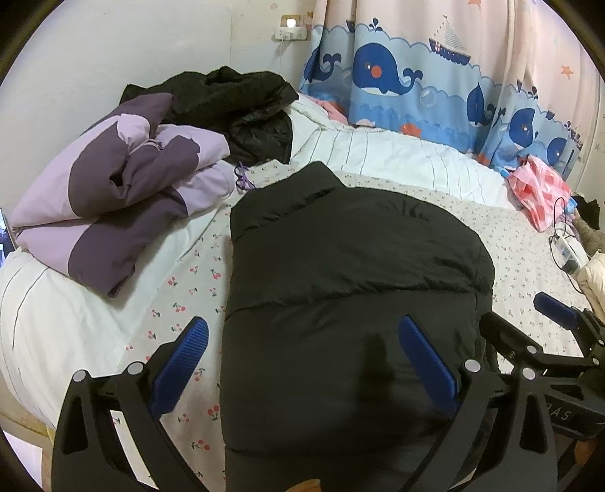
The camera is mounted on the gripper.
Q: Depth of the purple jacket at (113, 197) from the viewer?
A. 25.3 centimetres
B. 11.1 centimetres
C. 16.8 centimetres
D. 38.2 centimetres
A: C
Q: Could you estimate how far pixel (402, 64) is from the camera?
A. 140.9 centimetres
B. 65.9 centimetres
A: B
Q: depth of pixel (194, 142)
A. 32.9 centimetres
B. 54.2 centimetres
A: A
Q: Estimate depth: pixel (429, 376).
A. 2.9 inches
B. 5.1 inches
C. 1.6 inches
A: A
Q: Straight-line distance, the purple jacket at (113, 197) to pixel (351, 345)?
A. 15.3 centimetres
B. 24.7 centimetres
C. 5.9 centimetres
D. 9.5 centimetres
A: B
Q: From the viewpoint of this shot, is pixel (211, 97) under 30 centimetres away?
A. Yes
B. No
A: B
